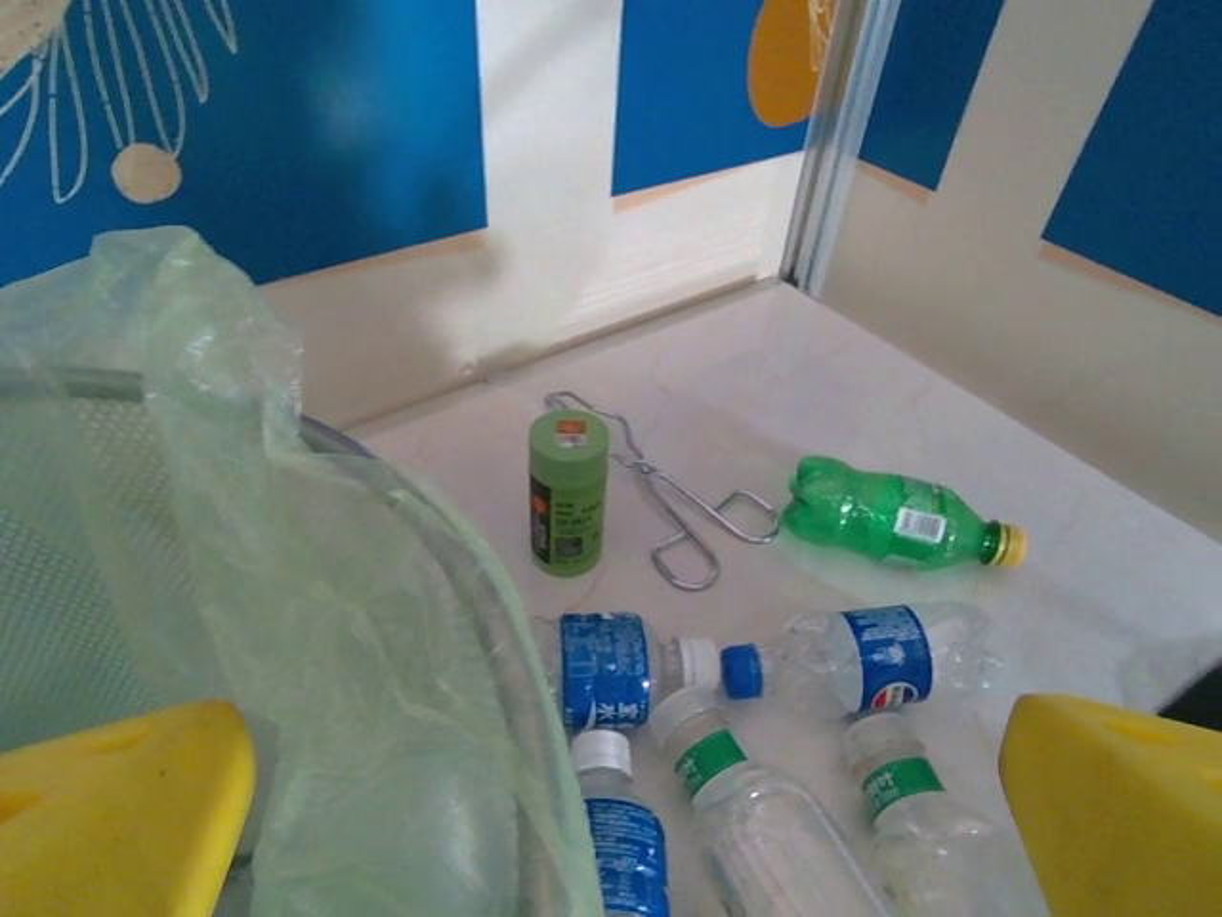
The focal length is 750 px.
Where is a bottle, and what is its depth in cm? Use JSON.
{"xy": [778, 858], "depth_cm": 33.2}
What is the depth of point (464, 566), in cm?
15.7
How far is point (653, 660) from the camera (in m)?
0.40
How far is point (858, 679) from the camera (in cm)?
41.4
